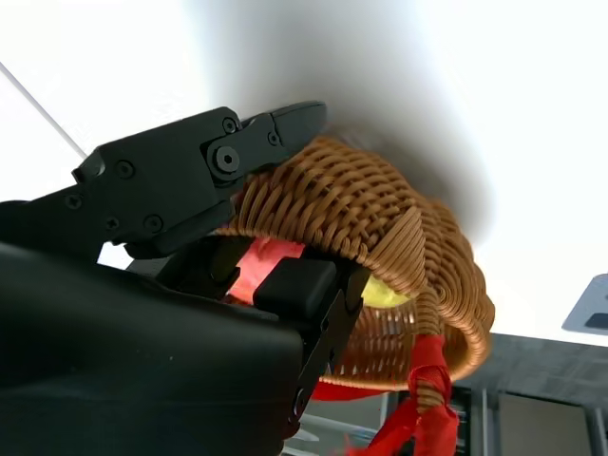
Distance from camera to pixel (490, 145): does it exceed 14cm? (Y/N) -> Y
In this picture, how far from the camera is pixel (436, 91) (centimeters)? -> 16.9
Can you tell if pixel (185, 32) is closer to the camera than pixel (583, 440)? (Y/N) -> Y
